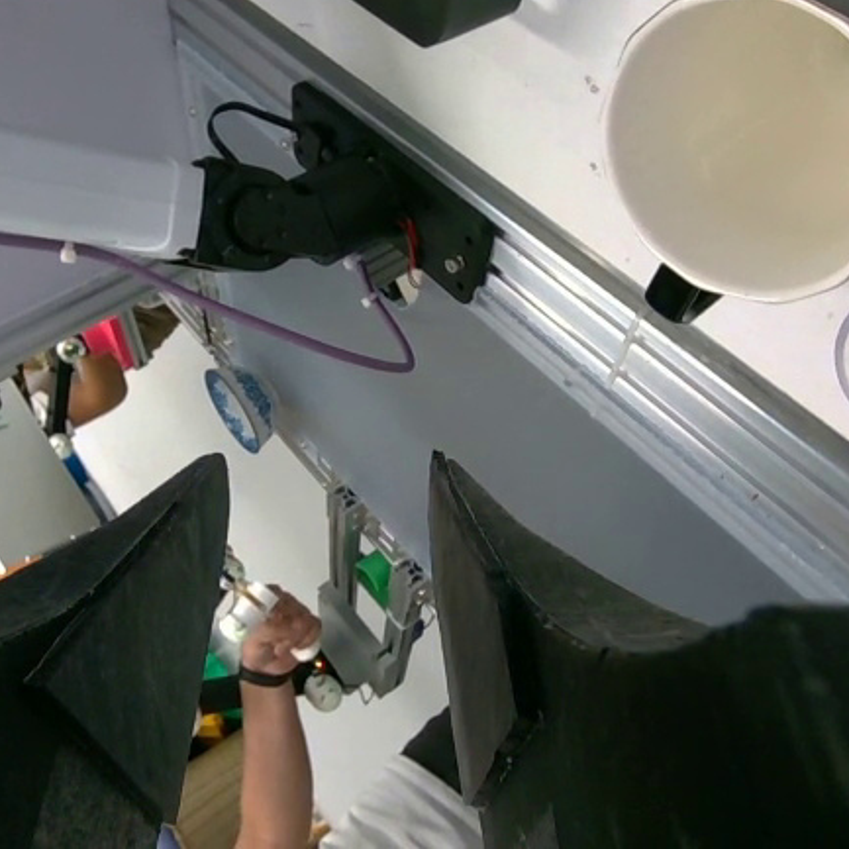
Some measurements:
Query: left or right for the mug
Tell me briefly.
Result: The answer is right.
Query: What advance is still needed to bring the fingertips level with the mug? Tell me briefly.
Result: About 13.8 cm along the axis.
